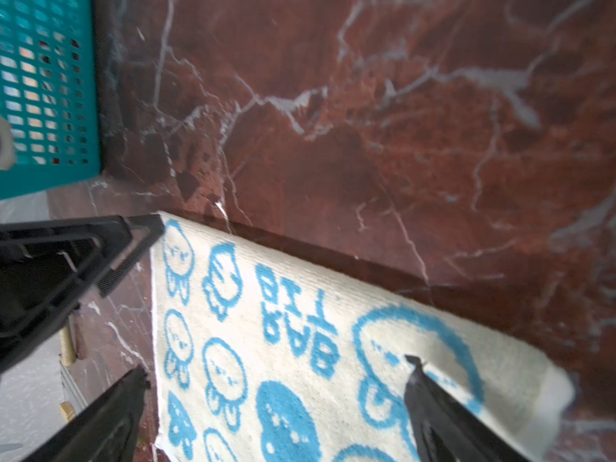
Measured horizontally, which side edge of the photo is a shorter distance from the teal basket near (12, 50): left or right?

left

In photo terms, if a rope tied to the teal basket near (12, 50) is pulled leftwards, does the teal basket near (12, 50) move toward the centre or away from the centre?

away from the centre

